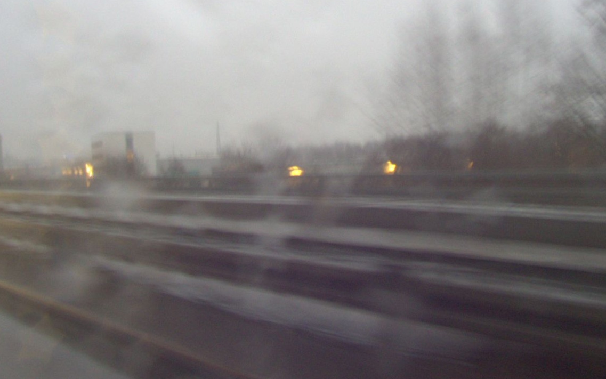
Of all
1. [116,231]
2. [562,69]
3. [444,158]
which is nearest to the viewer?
[116,231]

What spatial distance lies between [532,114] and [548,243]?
19.7m

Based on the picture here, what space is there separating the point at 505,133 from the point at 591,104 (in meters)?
3.62

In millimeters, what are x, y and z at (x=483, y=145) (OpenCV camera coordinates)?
(6945, -1650, 20368)

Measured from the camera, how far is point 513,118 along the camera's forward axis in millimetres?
20050

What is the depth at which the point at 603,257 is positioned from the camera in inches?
117

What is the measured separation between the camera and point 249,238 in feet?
38.5

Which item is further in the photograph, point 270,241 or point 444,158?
point 444,158

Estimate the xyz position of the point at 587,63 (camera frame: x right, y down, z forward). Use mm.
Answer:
(10600, -4571, 19607)

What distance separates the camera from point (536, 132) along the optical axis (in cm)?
2095

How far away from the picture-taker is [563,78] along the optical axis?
793 inches

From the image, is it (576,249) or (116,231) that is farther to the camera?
(116,231)

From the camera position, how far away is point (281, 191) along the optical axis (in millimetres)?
18288

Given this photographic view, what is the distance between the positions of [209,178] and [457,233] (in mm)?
18523

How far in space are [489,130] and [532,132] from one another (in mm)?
1815

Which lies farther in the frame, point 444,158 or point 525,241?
point 444,158

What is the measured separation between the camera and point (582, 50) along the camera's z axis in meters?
19.7

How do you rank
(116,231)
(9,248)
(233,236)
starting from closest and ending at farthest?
1. (116,231)
2. (9,248)
3. (233,236)

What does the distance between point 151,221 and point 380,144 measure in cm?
1700

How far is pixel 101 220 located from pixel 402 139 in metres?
18.8

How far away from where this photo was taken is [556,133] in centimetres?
2069

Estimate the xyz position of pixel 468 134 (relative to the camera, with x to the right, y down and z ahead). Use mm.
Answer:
(6684, -2183, 21392)

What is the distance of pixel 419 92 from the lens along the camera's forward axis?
809 inches
